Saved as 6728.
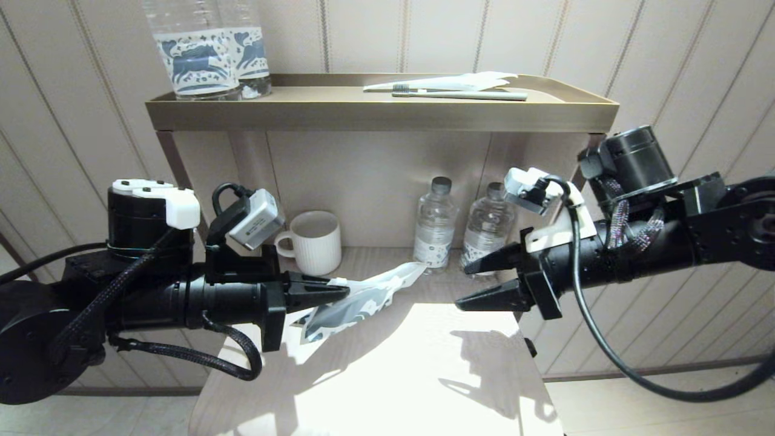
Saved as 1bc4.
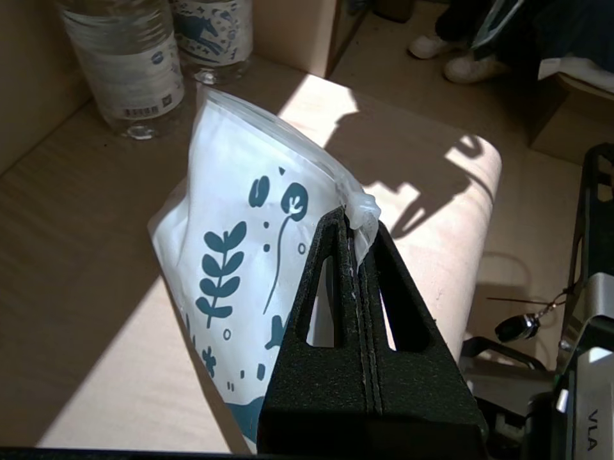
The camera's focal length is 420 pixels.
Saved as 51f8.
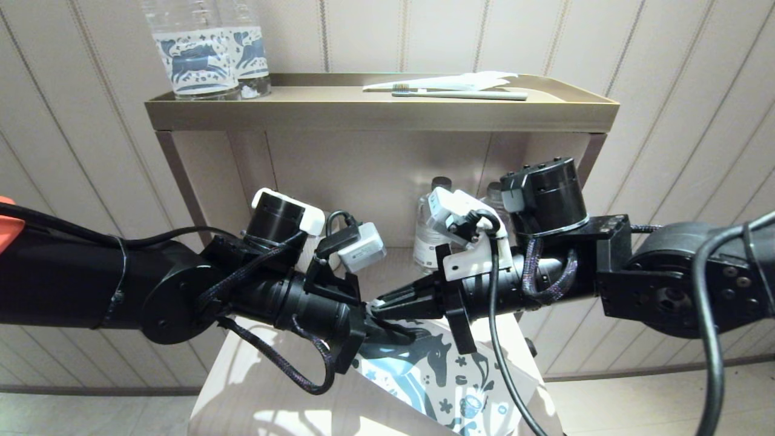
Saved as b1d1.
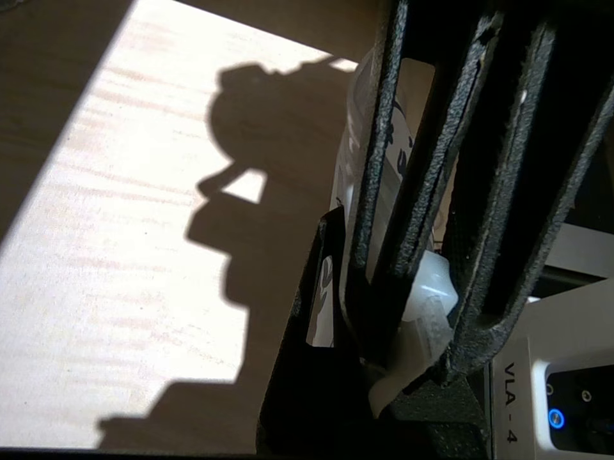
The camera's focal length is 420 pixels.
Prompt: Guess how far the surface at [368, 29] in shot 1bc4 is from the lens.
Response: ~1.799 metres

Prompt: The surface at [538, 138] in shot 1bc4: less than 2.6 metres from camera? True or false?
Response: True

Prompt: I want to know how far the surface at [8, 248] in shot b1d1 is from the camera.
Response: ~0.199 metres

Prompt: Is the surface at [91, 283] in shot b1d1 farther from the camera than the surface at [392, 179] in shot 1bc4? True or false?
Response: False

